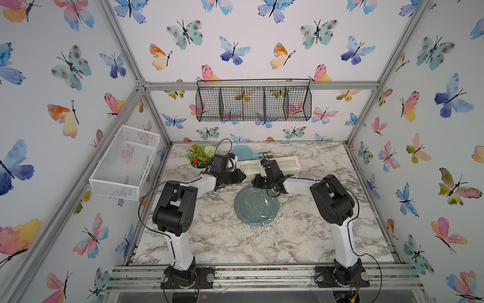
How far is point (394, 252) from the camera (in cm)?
84.1
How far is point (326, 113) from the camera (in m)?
1.112
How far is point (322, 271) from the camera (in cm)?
76.2
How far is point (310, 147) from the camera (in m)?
1.215
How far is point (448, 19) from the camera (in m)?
0.727
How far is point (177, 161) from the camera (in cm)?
115.6
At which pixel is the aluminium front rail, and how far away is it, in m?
(117, 277), 0.765 m
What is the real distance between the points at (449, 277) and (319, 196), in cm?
54.7
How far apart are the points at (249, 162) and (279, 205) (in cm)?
27.4
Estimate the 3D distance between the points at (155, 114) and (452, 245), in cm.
138.9
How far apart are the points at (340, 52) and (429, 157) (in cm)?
55.8
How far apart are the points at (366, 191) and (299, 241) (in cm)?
49.1
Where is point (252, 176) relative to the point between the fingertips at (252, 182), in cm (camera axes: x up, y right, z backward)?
3.7, 0.2, 3.8
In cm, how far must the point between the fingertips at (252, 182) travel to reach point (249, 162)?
10.7
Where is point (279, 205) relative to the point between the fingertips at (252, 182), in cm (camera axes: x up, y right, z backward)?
-11.0, 13.5, 6.8
